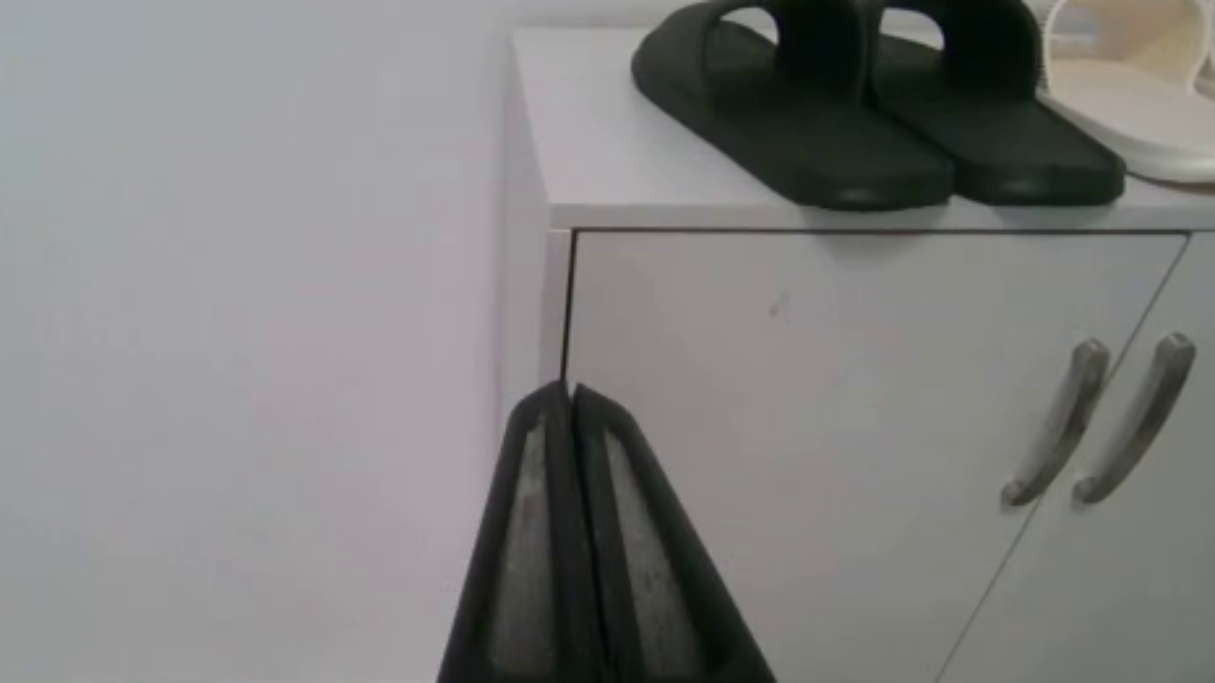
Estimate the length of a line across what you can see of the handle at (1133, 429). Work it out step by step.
Actual span ≈ 8.3 cm
Edges: (1091, 503), (1187, 339)
Span in the image = sqrt((1187 - 1091)^2 + (503 - 339)^2) = 190 px
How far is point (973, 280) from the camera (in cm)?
31.0
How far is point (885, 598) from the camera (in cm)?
42.4
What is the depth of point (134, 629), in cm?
79.1
